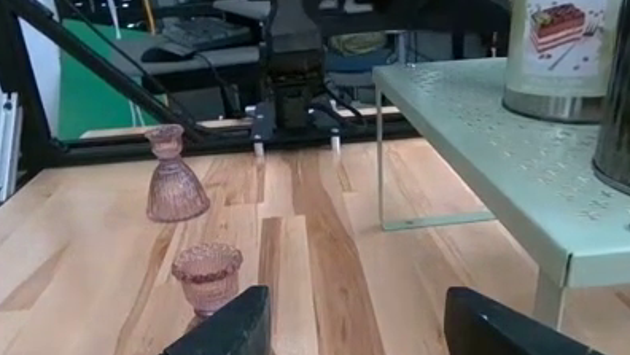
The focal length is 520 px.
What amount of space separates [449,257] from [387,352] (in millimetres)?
136

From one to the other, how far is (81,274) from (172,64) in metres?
0.741

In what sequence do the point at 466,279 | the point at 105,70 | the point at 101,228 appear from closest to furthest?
the point at 466,279 → the point at 101,228 → the point at 105,70

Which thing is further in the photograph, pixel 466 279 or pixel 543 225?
pixel 466 279

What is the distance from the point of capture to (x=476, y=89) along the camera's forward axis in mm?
333

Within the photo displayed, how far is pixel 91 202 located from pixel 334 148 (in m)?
0.320

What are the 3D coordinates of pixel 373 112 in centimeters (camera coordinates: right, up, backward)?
(8.8, 9.8, -79.9)

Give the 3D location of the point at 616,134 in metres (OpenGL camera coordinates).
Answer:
(0.108, 0.015, -0.187)

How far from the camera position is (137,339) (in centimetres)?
36.2

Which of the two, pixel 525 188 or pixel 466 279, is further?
pixel 466 279

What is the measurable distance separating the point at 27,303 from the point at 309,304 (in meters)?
0.236

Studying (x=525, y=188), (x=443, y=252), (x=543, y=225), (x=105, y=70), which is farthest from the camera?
(x=105, y=70)

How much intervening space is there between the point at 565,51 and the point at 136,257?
0.389 m

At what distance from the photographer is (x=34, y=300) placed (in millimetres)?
419

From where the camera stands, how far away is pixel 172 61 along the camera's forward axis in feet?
3.733

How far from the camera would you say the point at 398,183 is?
59.5 centimetres

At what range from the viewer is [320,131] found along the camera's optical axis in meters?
0.728

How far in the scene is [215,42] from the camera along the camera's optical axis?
115.5 centimetres

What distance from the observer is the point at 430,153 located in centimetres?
67.6

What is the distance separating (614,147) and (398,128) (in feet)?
1.832

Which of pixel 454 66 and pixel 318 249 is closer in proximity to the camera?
pixel 454 66

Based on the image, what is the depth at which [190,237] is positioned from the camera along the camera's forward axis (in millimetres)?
508

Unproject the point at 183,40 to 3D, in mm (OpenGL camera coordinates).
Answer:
(-294, 304, -1179)
